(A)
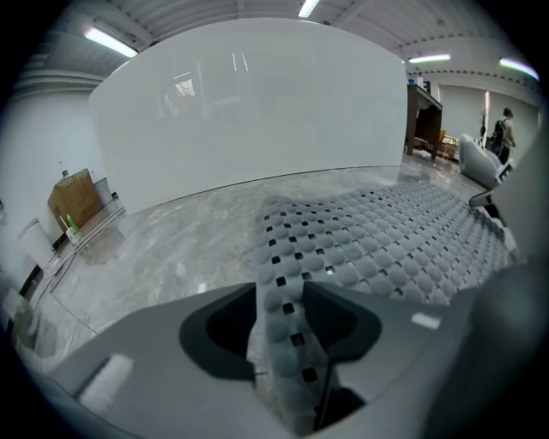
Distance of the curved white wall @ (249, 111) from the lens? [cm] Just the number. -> 29.7
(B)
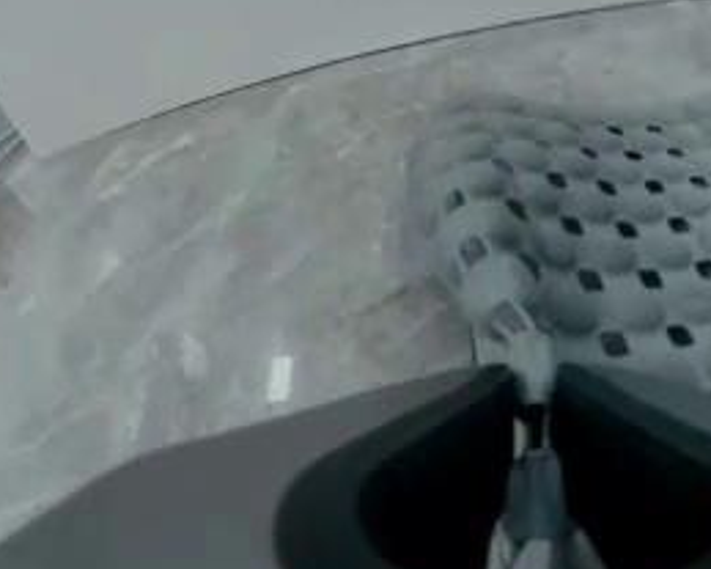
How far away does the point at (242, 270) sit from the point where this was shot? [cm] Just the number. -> 24.6
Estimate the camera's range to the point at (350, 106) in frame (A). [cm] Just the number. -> 32.5
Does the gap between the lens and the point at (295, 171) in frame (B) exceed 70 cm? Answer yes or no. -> no
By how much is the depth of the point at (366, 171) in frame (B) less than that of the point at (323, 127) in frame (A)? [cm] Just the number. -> 9.9
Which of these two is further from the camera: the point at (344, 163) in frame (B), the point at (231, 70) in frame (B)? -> point at (231, 70) in frame (B)
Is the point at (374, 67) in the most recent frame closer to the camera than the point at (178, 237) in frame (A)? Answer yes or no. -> no
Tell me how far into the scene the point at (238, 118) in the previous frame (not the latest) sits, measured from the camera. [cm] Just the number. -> 30.3
